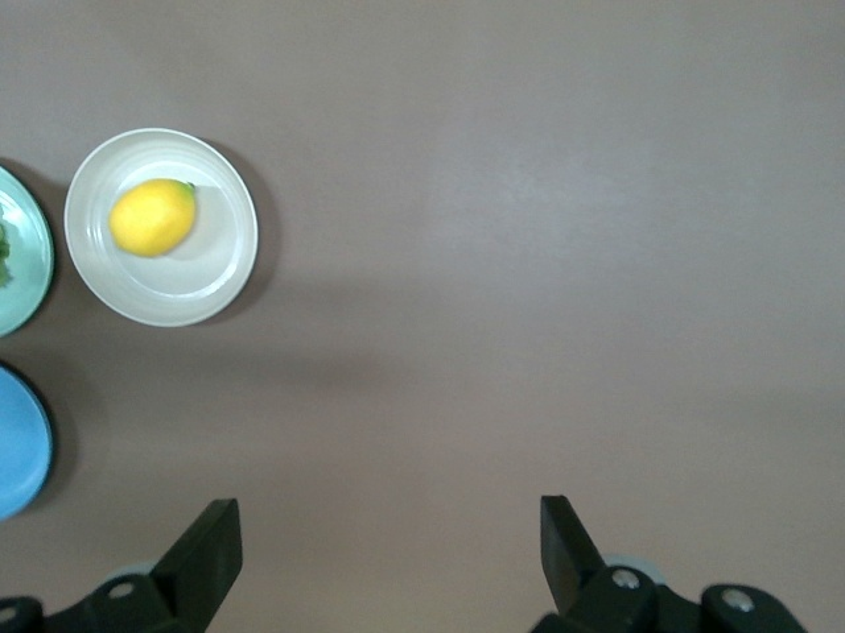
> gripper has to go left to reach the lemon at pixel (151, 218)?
yep
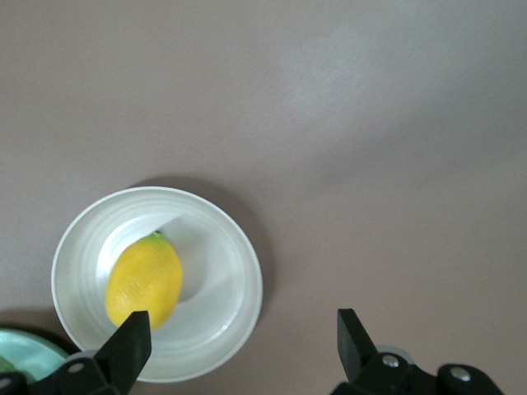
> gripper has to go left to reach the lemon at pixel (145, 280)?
yep
